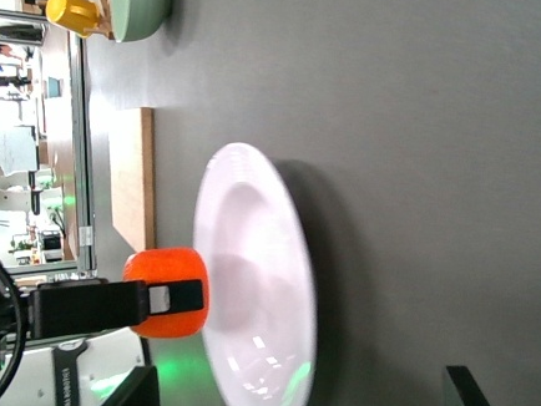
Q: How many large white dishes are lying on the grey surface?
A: Just one.
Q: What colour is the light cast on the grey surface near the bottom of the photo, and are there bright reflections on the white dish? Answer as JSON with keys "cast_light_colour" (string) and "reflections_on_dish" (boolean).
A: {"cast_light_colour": "green", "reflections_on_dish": true}
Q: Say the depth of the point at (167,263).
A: About 40 centimetres from the camera.
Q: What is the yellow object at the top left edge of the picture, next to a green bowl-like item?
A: It looks like a yellow mug or cup.
